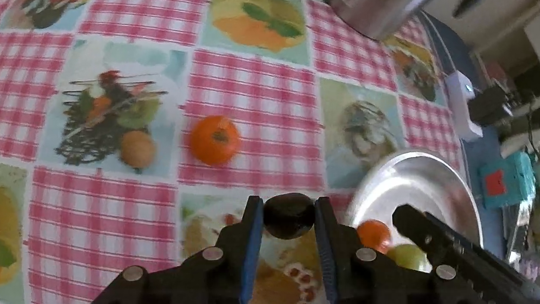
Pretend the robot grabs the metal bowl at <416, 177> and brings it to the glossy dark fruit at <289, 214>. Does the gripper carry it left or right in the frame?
left
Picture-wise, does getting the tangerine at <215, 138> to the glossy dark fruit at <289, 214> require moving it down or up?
down
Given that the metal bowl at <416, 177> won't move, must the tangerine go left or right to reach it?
right
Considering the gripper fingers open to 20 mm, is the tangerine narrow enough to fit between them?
No.
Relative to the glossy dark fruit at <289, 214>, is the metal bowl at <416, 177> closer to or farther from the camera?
farther
